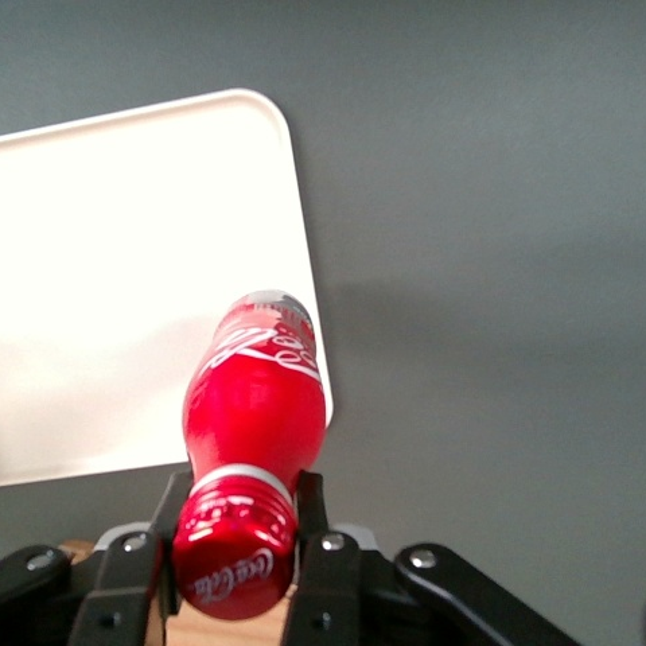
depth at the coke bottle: 149 mm.
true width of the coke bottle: 36 mm.
